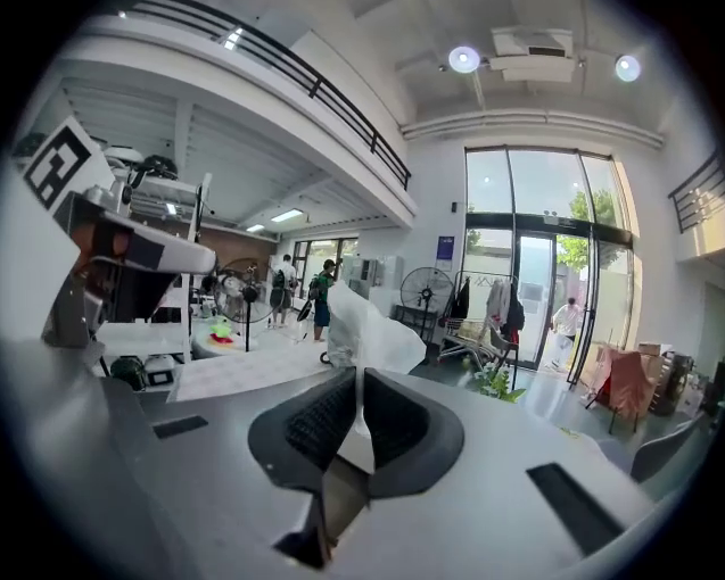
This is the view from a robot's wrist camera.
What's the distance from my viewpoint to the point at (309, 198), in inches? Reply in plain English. Along the camera's viewing axis, the point at (309, 198) is 130.0 in out.
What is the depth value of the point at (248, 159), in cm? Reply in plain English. The depth of the point at (248, 159) is 194.6 cm.
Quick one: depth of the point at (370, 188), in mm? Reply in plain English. The point at (370, 188) sits 2285 mm from the camera.
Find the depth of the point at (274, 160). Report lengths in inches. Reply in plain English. The camera sees the point at (274, 160) at a depth of 79.9 in.
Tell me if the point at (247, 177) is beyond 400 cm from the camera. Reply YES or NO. NO
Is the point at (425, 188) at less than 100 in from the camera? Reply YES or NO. NO
